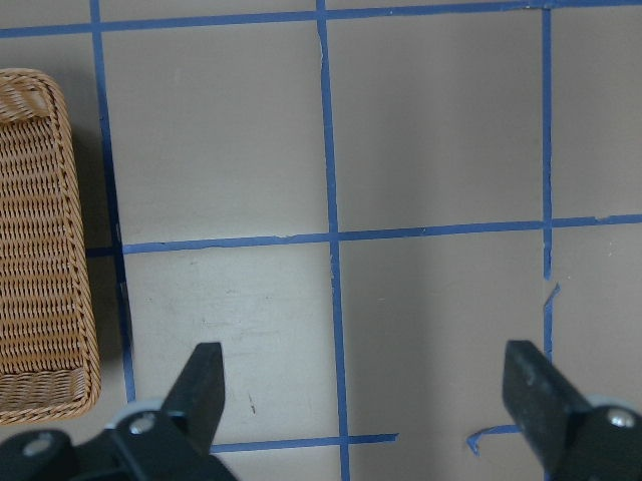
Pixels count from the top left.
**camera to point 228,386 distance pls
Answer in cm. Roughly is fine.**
54cm.

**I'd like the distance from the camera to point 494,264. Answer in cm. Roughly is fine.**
53cm.

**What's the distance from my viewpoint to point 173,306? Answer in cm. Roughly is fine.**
52cm.

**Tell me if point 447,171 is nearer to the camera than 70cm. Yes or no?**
Yes.

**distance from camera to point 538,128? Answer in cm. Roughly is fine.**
51cm.

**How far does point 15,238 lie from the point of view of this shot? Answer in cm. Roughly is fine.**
50cm.

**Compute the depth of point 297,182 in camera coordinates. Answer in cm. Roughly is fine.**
51cm.

